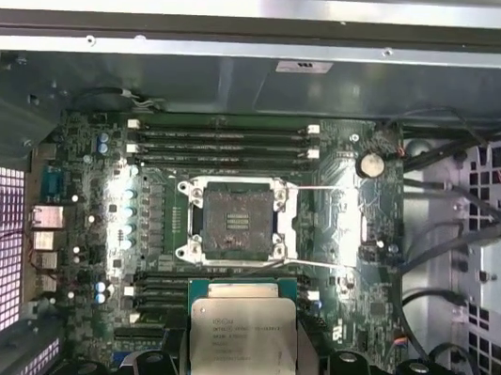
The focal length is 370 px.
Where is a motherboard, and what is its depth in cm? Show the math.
Pixel: (170, 200)
Edges: (34, 239), (400, 240)
Size in the image = sqrt((400 - 34)^2 + (240 - 239)^2) = 366 px
Physical size ≈ 30.3 cm
Distance from the camera = focal length * physical size / size in the image = 370 * 30.3 / 366 = 30.6 cm
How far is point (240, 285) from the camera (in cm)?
15.7
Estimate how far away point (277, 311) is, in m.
0.15
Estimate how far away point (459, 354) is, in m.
0.33
